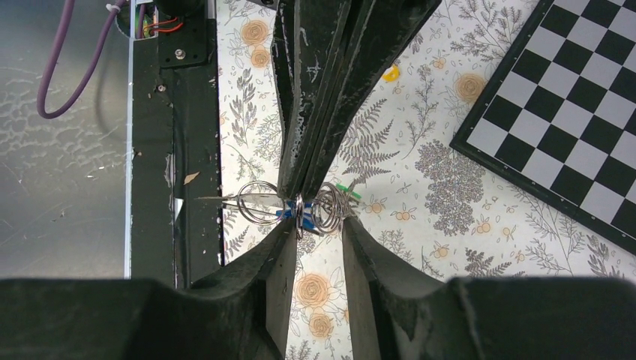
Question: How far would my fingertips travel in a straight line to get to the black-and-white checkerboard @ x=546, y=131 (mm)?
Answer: around 363 mm

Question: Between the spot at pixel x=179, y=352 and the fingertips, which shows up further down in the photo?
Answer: the spot at pixel x=179, y=352

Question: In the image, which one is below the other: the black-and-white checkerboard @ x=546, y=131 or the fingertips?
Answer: the fingertips

